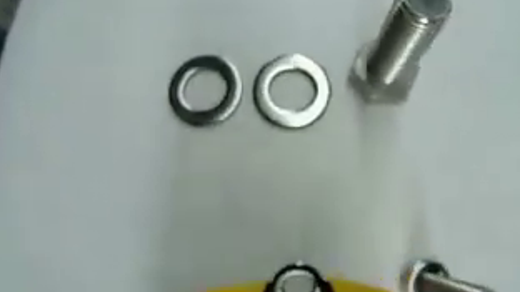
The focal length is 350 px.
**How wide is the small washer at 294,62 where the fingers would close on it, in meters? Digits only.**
0.035

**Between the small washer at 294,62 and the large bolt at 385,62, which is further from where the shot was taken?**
small washer

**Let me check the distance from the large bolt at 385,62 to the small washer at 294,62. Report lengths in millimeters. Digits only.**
48

